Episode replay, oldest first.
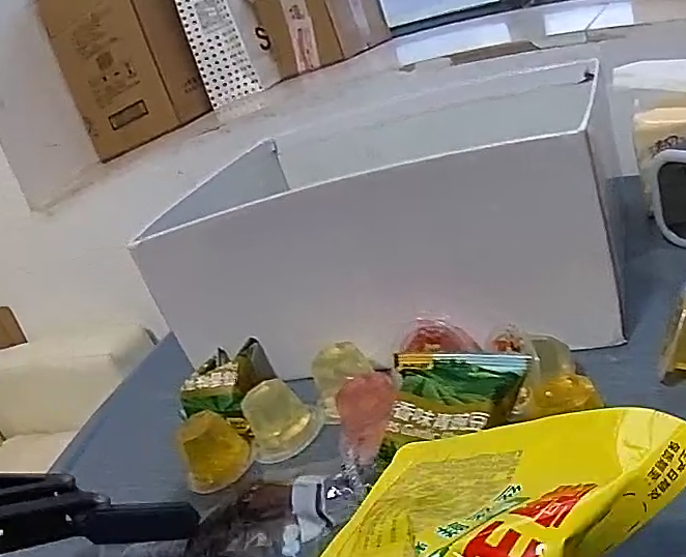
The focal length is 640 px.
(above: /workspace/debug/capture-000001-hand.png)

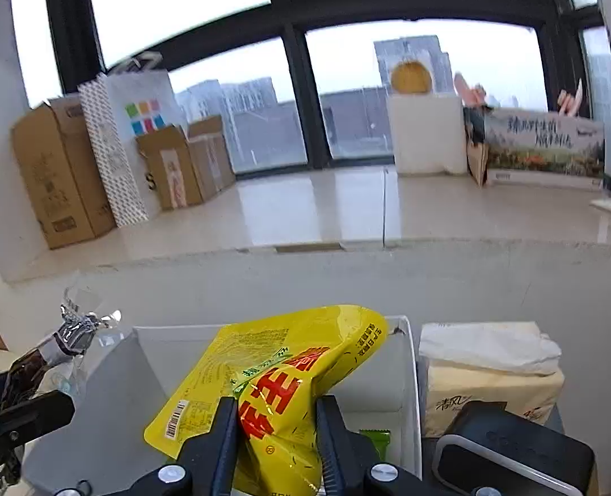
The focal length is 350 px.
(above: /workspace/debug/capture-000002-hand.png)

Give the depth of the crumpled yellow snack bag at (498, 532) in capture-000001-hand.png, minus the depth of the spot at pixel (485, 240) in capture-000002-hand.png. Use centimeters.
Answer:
-27.8 cm
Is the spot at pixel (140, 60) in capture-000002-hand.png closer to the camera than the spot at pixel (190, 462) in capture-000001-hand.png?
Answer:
no
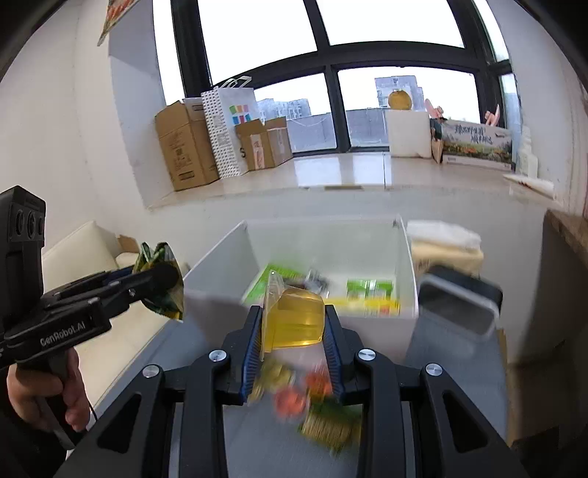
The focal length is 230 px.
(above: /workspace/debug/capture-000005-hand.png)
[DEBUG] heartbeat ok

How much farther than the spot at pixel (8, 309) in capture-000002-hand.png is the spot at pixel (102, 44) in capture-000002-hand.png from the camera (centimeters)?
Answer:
roughly 24.2 cm
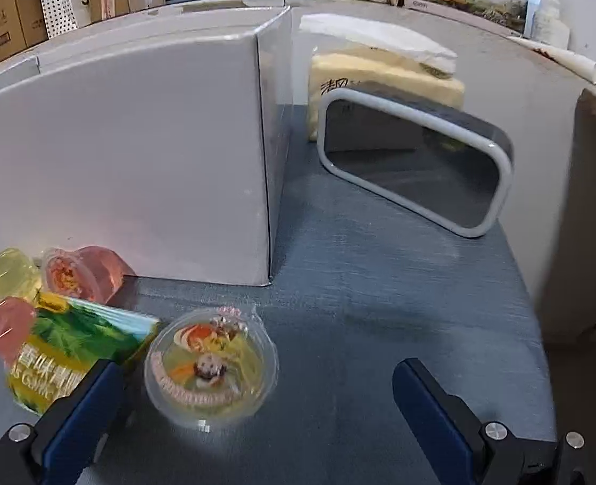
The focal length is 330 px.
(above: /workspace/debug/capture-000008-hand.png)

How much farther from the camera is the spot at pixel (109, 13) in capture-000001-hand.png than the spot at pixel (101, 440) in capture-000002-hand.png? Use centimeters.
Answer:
72.3 cm
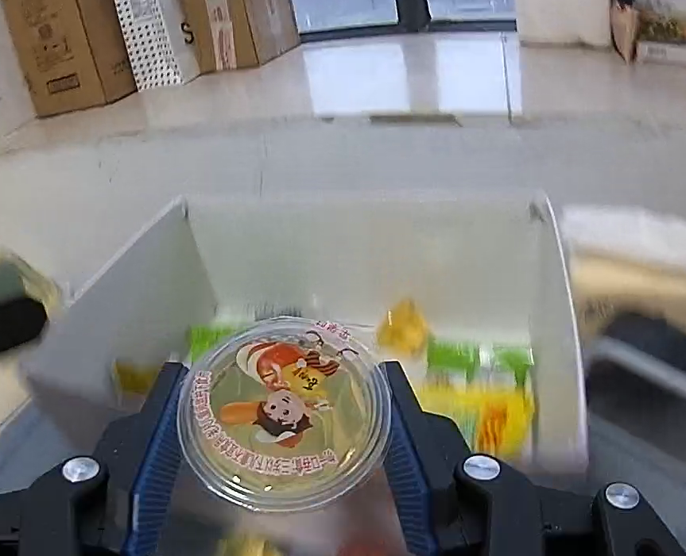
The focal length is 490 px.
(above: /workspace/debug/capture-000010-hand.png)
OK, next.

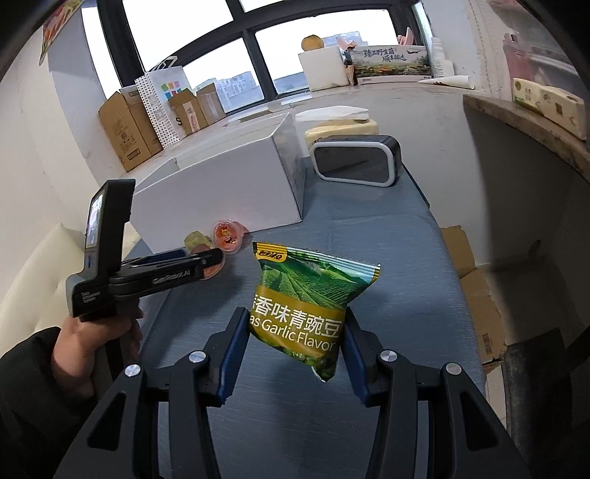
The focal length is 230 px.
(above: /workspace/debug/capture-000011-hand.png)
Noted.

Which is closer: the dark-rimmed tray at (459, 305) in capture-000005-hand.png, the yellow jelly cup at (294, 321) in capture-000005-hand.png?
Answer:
the yellow jelly cup
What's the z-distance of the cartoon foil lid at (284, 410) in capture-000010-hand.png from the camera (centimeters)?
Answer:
roughly 10.9 cm
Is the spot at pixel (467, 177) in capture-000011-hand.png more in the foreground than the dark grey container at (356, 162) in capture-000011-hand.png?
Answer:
no
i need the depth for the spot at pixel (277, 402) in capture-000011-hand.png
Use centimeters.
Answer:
roughly 14.1 cm
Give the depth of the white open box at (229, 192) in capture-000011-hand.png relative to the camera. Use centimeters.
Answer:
roughly 26.9 cm
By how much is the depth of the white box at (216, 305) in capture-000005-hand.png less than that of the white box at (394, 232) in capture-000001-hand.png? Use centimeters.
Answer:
7.9 cm
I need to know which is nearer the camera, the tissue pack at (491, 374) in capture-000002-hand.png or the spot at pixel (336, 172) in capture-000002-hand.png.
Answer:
the tissue pack at (491, 374) in capture-000002-hand.png
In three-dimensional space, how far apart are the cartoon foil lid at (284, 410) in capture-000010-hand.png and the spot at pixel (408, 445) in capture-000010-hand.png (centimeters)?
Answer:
roughly 3.1 cm
